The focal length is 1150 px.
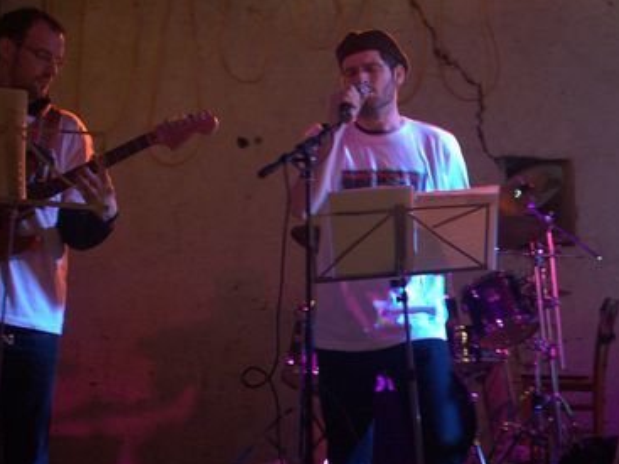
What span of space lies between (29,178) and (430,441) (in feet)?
5.62

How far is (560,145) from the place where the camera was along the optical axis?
7.71 metres

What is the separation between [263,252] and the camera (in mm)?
7698

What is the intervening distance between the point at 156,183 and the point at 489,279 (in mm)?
2422

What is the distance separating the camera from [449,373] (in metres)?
4.23

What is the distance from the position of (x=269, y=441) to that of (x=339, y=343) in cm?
313

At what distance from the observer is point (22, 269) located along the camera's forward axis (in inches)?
167

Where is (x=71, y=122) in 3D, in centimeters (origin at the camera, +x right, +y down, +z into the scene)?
(-86, -40, 437)

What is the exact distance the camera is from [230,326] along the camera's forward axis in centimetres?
762

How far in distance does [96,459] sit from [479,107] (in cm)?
340

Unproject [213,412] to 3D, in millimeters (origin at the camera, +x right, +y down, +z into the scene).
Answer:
(-612, 1163, 7528)

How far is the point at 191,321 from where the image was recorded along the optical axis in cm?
764

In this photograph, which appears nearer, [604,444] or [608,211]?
[604,444]

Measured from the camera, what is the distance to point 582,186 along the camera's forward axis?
7.65 meters

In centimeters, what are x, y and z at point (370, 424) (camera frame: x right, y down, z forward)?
(22, 70, 420)

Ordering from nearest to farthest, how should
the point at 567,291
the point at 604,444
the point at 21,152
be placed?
the point at 21,152 → the point at 604,444 → the point at 567,291

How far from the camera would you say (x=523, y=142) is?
7731 millimetres

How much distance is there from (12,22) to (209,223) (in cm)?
342

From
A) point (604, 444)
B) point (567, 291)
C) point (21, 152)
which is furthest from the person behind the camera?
point (567, 291)

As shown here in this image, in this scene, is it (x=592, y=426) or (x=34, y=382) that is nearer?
(x=34, y=382)

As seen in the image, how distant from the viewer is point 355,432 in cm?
414

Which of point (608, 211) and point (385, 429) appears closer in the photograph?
point (385, 429)

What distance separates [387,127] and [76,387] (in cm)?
392
